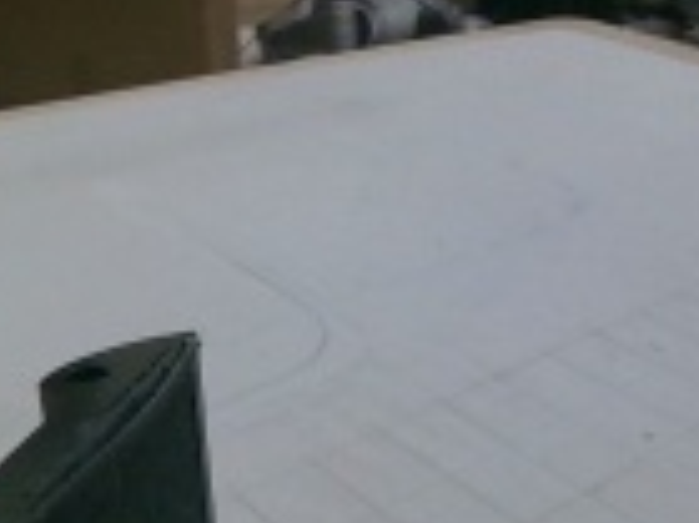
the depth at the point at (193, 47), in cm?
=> 232 cm
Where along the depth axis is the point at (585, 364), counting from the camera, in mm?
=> 285 mm
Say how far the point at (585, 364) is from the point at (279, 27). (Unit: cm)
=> 245 cm
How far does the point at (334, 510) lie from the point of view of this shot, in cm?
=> 23 cm
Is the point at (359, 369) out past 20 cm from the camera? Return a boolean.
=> True
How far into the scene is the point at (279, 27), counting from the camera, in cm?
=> 265 cm
